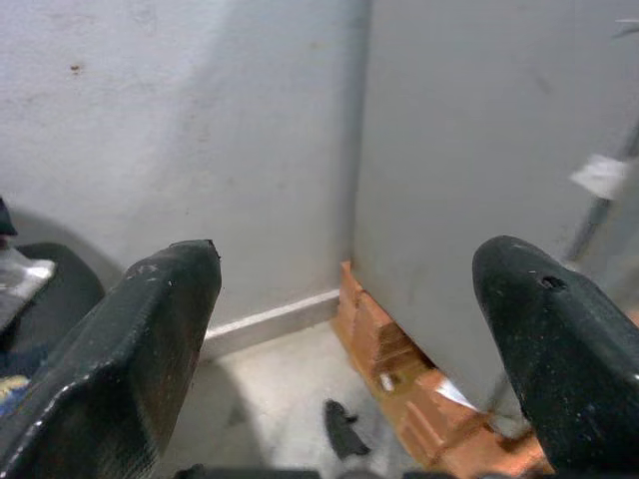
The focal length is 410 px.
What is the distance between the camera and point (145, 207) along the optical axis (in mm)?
670

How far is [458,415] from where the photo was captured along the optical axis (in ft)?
2.15

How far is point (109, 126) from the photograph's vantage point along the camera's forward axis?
0.58 m

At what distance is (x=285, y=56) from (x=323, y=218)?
33.4 cm

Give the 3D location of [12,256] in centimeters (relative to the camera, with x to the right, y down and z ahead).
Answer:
(-35.6, 2.2, 46.5)

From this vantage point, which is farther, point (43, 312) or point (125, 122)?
point (125, 122)

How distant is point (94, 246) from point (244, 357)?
42.7 cm

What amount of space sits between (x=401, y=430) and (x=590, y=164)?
0.63m

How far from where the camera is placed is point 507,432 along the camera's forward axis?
0.60 m

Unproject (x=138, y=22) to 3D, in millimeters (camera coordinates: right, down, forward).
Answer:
(-237, -278, 520)

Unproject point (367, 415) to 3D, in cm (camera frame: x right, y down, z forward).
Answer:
(9.6, 37.5, 85.7)

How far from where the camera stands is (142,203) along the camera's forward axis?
0.67 meters

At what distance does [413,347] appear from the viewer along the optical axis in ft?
2.94

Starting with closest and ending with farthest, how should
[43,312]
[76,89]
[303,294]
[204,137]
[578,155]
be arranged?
[578,155] < [43,312] < [76,89] < [204,137] < [303,294]

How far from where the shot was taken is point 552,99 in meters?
0.38

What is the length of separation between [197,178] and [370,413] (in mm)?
595

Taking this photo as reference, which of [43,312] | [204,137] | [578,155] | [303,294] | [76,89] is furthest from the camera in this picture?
[303,294]

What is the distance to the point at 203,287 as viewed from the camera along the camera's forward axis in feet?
0.30

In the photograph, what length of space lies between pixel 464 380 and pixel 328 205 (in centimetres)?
41.1

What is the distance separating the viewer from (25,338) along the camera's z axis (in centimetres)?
41.6

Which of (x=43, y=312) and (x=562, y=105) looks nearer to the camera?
(x=562, y=105)

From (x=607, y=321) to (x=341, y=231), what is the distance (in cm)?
82.4
